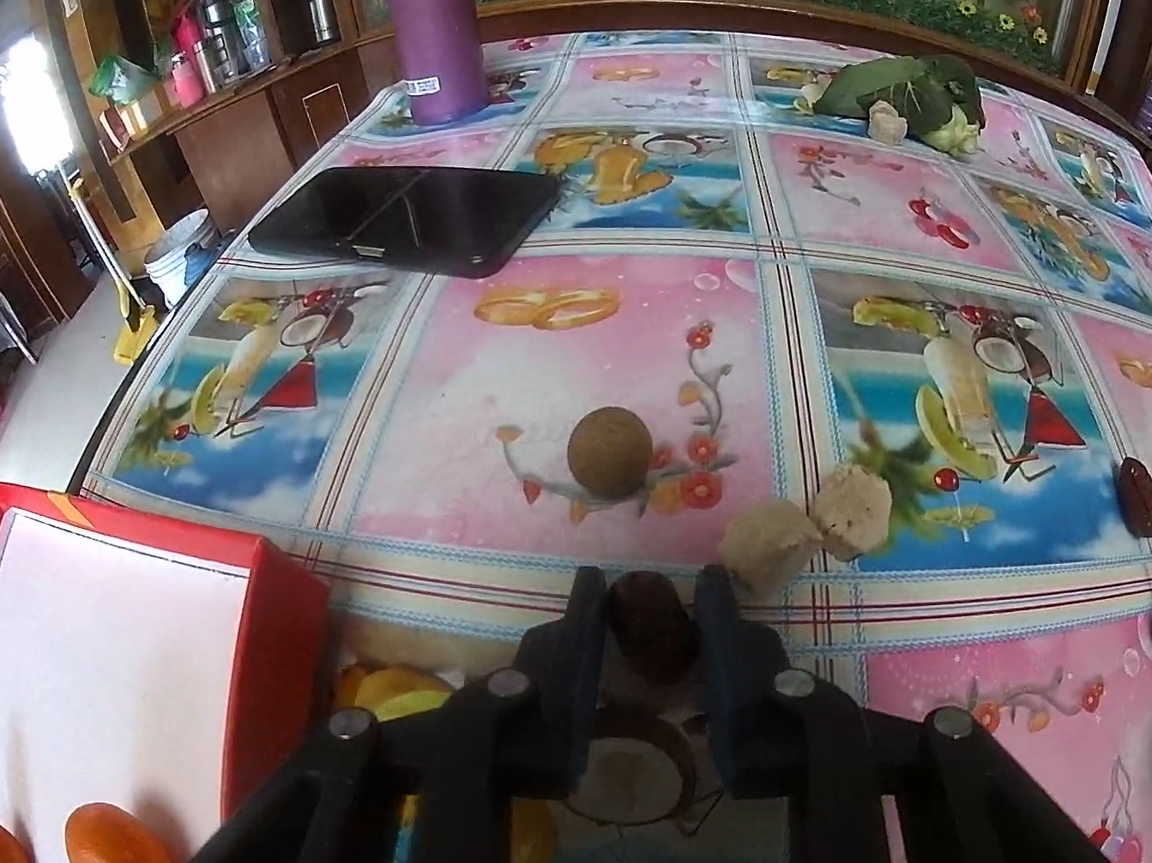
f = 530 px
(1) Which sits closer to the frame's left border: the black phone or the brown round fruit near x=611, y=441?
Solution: the black phone
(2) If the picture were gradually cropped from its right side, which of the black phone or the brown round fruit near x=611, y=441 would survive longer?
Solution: the black phone
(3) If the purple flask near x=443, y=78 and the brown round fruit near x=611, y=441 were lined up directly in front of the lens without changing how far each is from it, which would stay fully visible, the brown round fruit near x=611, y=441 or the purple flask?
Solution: the brown round fruit
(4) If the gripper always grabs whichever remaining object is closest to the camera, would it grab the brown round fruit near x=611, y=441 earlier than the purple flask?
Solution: yes
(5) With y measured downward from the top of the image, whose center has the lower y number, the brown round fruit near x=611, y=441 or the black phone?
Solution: the black phone
